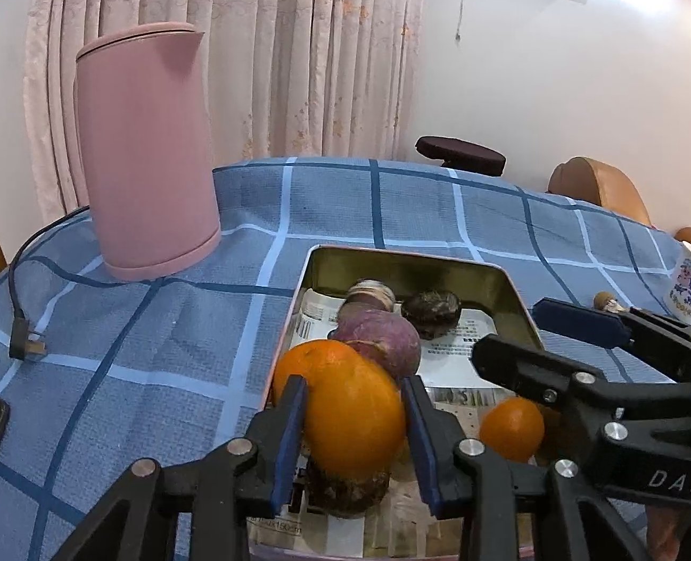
Estimate how far the pink tin tray at (504, 282) lies from the pink kettle at (149, 147) in the physical scene. In inches, please.
Answer: ~11.8 inches
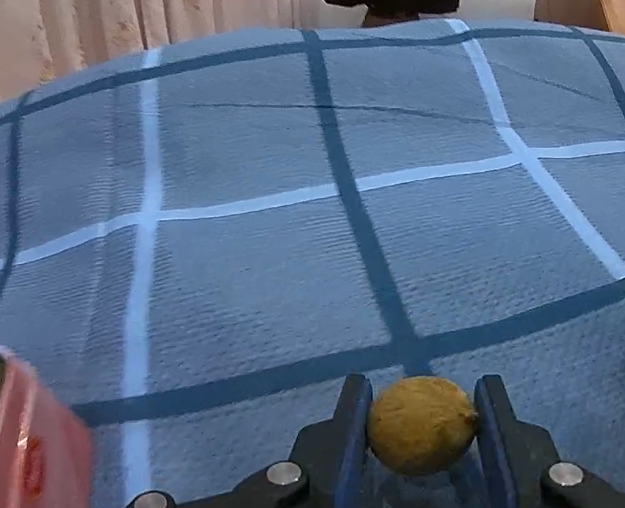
Estimate how far the blue checked cloth at (240, 224) lies from the small yellow-brown fruit at (422, 426) in the physical scene. In inches, please.
Answer: ~5.7 inches
